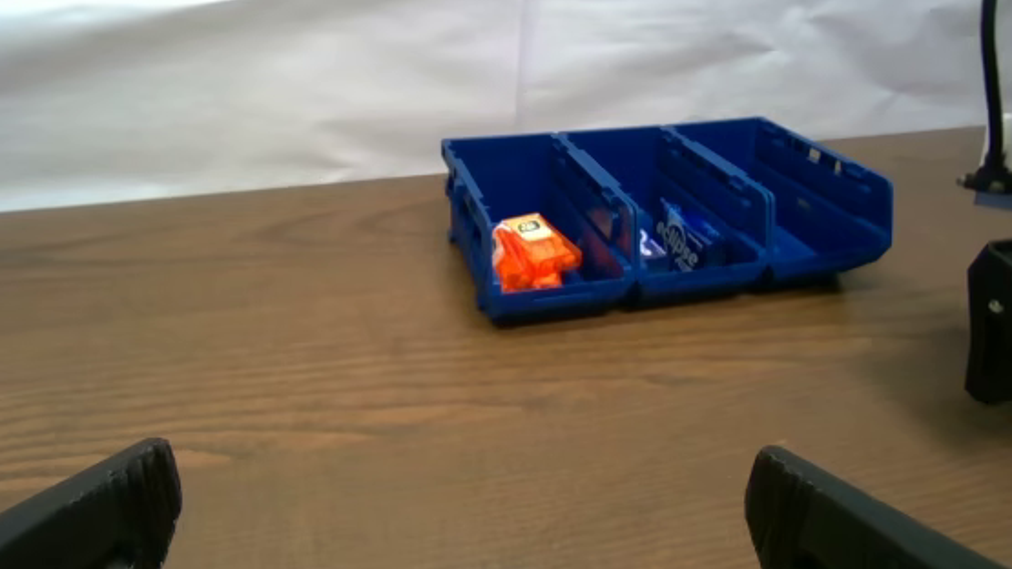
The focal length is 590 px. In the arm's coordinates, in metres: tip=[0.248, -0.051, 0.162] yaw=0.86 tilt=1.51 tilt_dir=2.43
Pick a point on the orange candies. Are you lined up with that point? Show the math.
Orange candies: at (535, 250)
Going straight down, the gripper lands: below the picture
Offset right in the picture ≈ 0.041 m
Offset up in the picture ≈ 0.297 m
Picture right, in the arm's axes = (cos(yaw), sin(yaw)) = (cos(0.86), sin(0.86)) = (0.652, 0.758)
Picture up, in the arm's axes = (-sin(yaw), cos(yaw)) = (-0.758, 0.652)
Move = offset right * picture right + offset up * picture up = 0.041 * (0.652, 0.758) + 0.297 * (-0.758, 0.652) = (-0.198, 0.225) m
Target = tip + move = (0.248, -0.051) + (-0.198, 0.225) = (0.050, 0.174) m
Length of the move = sqrt((-0.198)^2 + 0.225^2) = 0.300 m
Lined up (within 0.02 m)? 0.300 >= 0.02, so no
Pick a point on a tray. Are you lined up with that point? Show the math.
Tray: at (664, 208)
Going straight down, the gripper lands: below the picture
Offset right in the picture ≈ 0.153 m
Offset up in the picture ≈ 0.385 m
Picture right, in the arm's axes = (cos(yaw), sin(yaw)) = (cos(0.86), sin(0.86)) = (0.652, 0.758)
Picture up, in the arm's axes = (-sin(yaw), cos(yaw)) = (-0.758, 0.652)
Move = offset right * picture right + offset up * picture up = 0.153 * (0.652, 0.758) + 0.385 * (-0.758, 0.652) = (-0.192, 0.367) m
Target = tip + move = (0.248, -0.051) + (-0.192, 0.367) = (0.056, 0.316) m
Length of the move = sqrt((-0.192)^2 + 0.367^2) = 0.414 m
Lined up (within 0.02 m)? 0.414 >= 0.02, so no
